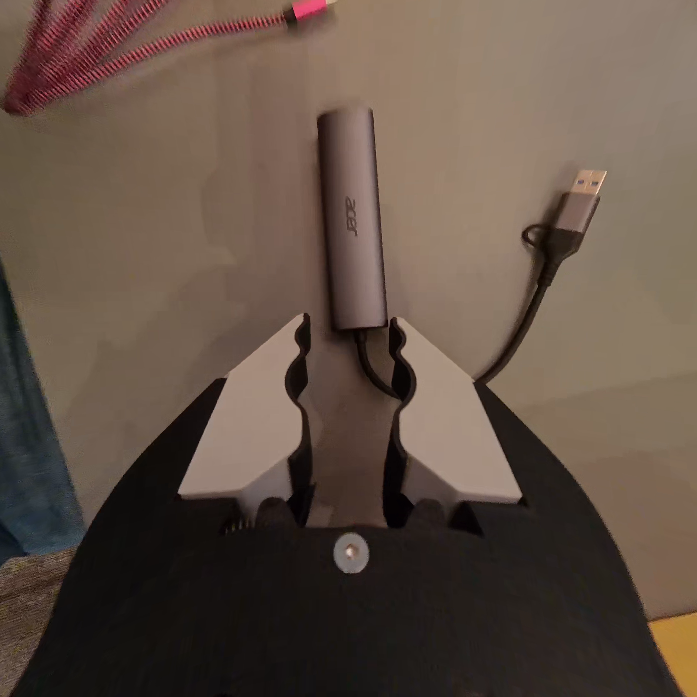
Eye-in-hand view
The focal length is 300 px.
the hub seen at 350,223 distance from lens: 14.8 centimetres.
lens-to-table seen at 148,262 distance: 16.1 centimetres.
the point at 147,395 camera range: 16.0 centimetres.
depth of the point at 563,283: 16.0 centimetres.
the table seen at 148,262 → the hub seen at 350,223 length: 11.0 centimetres.
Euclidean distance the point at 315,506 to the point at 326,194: 16.2 centimetres.
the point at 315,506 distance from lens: 15.9 centimetres.
